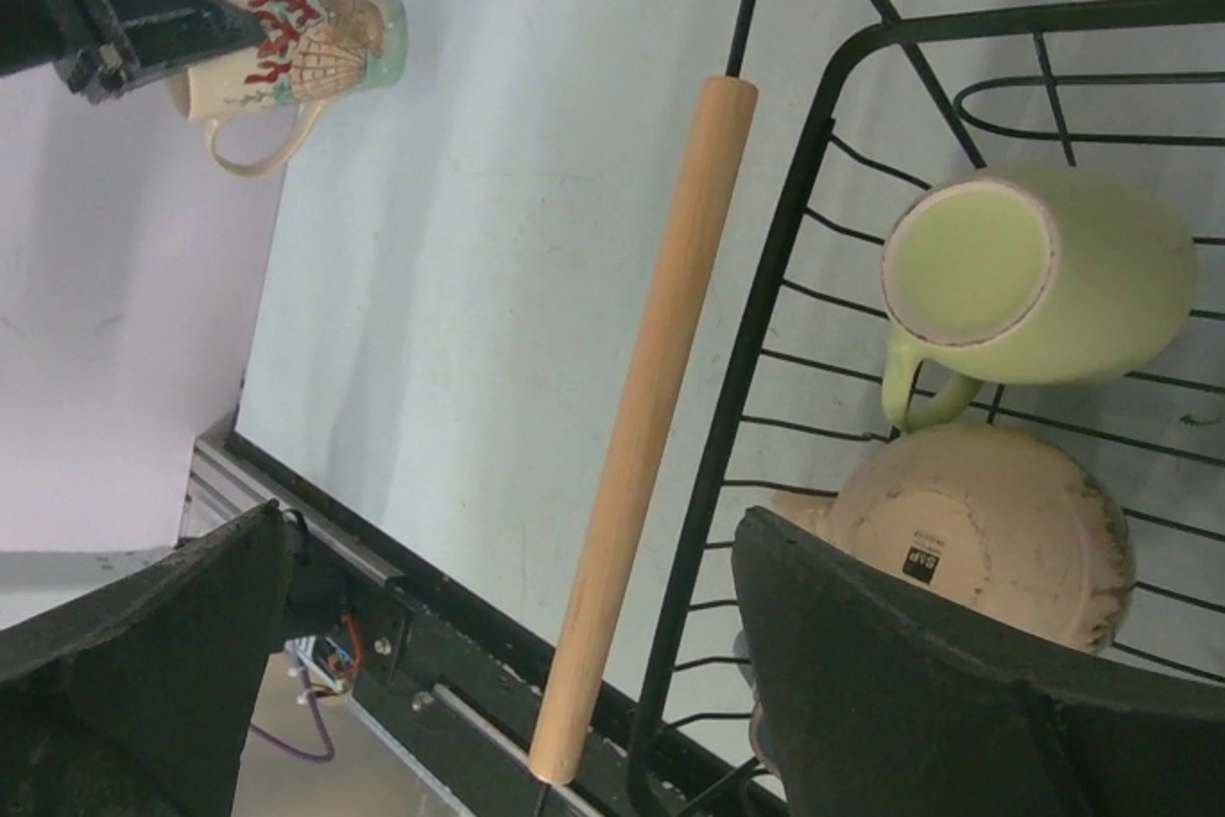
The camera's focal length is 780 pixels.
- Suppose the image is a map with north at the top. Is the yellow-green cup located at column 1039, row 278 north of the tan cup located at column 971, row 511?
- yes
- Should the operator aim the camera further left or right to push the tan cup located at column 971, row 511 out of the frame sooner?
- left
